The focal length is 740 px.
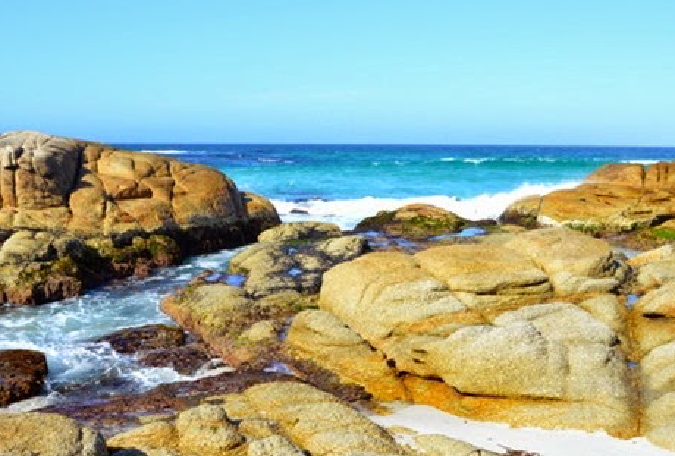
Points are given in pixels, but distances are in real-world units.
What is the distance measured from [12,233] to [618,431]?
16234mm

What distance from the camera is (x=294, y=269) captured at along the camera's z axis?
18318 millimetres

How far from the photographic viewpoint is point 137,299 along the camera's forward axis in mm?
18055

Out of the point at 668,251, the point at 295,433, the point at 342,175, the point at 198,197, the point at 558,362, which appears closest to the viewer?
the point at 295,433

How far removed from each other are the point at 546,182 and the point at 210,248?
3936 cm

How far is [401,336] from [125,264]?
10712 millimetres

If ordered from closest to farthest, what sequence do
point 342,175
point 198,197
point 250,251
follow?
point 250,251 < point 198,197 < point 342,175

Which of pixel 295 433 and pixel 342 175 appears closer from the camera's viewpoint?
pixel 295 433

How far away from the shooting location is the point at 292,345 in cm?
1315

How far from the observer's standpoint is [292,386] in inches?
406

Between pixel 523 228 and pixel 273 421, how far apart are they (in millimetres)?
20682

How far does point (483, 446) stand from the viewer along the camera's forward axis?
932 centimetres

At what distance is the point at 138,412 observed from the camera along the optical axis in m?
10.3

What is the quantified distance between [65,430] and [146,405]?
3.29 meters

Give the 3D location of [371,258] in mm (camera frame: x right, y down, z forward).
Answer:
(665, 597, 14388)

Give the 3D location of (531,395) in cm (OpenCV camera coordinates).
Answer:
(273, 235, 1049)

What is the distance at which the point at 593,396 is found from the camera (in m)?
10.3

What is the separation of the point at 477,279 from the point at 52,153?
48.7ft

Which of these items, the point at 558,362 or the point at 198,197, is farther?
the point at 198,197

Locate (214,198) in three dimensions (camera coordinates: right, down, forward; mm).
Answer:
(-4061, -972, 24498)

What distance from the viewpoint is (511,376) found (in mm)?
10624

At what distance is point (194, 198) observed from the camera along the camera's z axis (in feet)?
78.5

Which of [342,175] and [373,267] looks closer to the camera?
[373,267]
